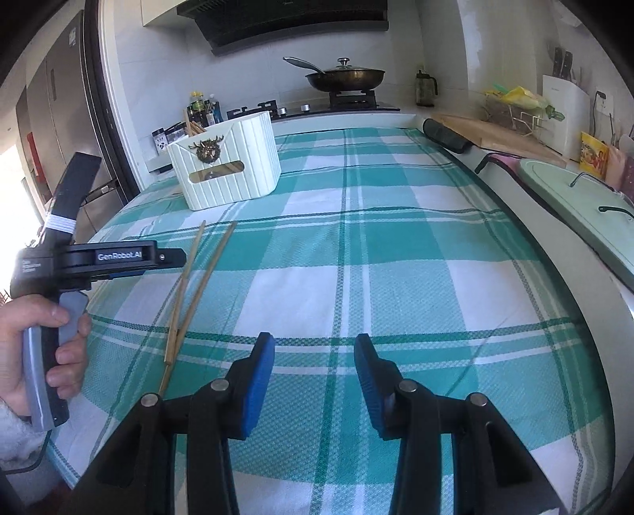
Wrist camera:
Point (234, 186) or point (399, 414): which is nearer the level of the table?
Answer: point (234, 186)
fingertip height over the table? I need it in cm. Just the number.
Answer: 3.4
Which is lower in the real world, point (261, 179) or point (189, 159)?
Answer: point (261, 179)
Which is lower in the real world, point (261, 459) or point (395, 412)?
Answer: point (261, 459)
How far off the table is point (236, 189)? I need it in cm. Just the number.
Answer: 2.1
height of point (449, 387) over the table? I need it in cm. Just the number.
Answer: 0.0
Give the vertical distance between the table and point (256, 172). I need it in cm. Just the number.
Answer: 4.1
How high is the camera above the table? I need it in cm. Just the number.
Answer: 14.9
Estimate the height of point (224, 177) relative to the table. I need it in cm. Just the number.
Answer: 4.6
